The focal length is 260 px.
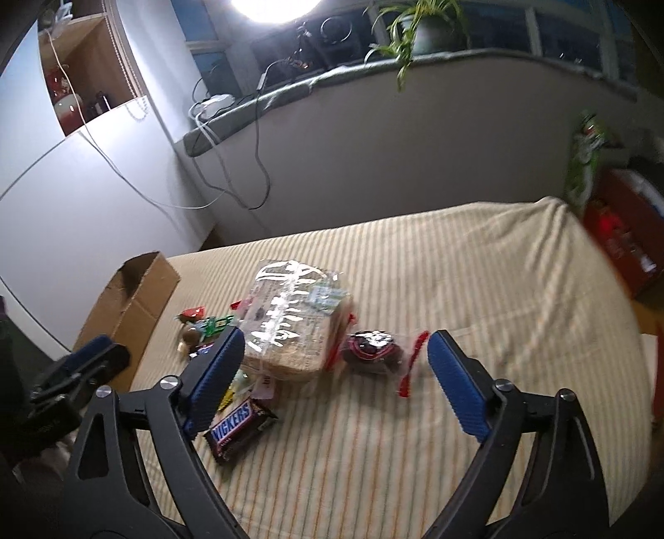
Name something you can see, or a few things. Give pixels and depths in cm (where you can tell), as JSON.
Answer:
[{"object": "red box", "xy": [627, 232]}, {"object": "dark round packet", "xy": [372, 350], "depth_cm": 18.4}, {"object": "bread bag", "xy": [291, 324], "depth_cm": 21.1}]

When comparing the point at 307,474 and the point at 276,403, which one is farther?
the point at 276,403

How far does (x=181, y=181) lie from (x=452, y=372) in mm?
835

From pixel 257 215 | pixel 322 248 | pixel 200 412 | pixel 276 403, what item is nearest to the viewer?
pixel 200 412

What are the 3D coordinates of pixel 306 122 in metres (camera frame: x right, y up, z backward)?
(-0.068, 0.345, -0.558)

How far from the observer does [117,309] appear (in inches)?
14.64

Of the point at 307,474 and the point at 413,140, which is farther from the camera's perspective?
the point at 413,140

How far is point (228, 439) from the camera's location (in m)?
0.17

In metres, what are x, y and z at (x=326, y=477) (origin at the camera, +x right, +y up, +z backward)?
(-0.006, -0.168, -0.149)

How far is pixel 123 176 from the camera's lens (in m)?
0.46

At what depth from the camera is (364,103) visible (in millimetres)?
512

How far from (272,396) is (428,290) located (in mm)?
180

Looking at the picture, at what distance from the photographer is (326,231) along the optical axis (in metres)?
0.37

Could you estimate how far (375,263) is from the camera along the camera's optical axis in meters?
0.29

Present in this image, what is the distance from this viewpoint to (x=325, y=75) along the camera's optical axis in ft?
1.59

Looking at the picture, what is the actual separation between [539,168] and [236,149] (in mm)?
878

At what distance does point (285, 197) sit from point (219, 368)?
0.69 metres

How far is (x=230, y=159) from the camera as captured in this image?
0.64 meters
